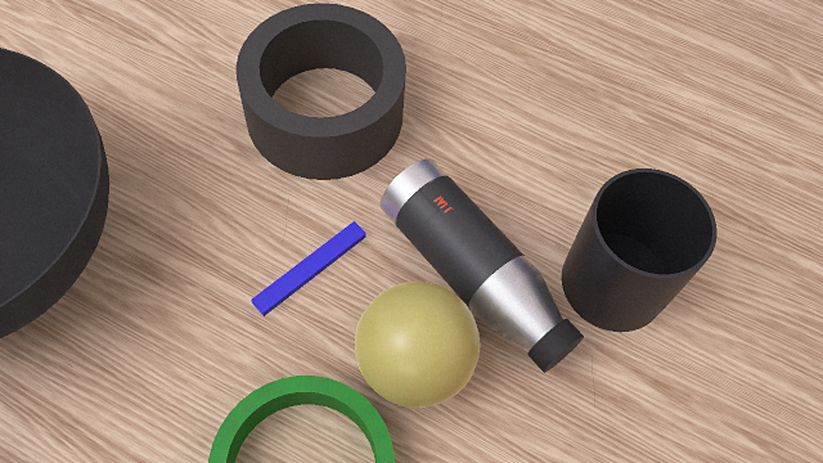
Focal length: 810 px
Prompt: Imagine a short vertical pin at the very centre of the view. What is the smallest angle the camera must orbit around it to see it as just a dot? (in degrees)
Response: 28

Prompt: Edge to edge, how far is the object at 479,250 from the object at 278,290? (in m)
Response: 0.017

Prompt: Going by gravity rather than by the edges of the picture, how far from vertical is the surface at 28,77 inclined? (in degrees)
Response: 9

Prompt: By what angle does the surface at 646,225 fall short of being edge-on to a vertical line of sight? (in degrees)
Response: 1

